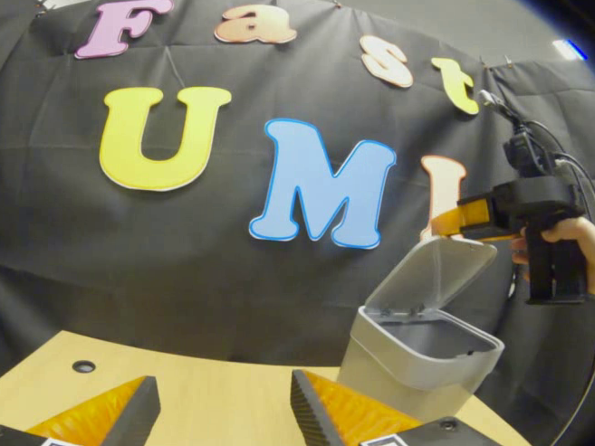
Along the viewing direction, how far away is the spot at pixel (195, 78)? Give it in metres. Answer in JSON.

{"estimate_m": 0.559}

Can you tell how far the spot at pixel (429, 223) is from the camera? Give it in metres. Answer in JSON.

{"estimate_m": 0.639}

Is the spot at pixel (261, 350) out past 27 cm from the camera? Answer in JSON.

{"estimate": true}

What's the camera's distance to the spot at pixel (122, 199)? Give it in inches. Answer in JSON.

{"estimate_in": 21.5}

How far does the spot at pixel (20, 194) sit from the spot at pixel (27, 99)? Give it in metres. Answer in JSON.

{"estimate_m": 0.308}

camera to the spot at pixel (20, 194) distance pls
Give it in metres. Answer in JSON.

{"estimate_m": 0.477}

